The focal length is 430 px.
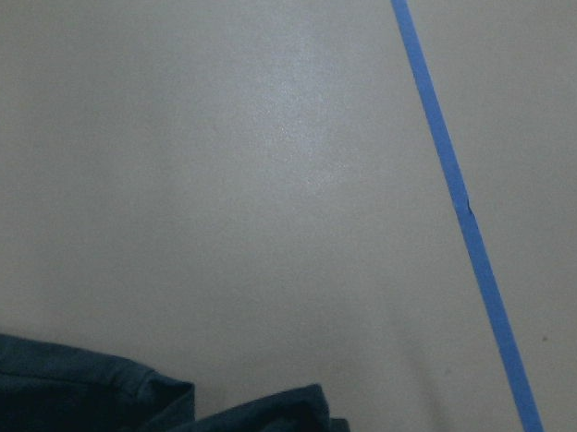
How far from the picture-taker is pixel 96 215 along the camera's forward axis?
0.218 metres

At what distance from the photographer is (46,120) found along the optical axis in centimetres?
23.0

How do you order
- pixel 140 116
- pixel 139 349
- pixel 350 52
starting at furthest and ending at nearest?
pixel 350 52
pixel 140 116
pixel 139 349

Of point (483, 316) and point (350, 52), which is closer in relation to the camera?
point (483, 316)

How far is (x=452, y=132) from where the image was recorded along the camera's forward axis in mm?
246

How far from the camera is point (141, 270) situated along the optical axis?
0.697 ft

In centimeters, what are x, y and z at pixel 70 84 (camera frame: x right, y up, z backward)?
(-12.1, 7.3, -23.7)

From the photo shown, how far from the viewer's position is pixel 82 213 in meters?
0.218

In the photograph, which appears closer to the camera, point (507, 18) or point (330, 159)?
point (330, 159)

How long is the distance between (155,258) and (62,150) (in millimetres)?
78

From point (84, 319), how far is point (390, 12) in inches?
9.75

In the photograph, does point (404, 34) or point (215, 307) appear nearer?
point (215, 307)

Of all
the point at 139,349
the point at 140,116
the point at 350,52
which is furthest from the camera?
the point at 350,52

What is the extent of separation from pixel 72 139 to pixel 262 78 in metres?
0.109

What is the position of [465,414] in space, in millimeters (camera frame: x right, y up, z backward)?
(85, -95, -205)

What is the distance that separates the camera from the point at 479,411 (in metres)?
0.206

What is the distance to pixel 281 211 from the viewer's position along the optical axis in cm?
22.6

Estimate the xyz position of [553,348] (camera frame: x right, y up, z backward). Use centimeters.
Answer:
(13.4, -6.7, -21.6)

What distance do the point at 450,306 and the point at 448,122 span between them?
0.345 feet

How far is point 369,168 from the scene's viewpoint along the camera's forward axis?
236mm

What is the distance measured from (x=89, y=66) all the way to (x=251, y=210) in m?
0.125

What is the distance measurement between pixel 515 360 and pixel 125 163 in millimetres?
224

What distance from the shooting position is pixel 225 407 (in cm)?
19.8
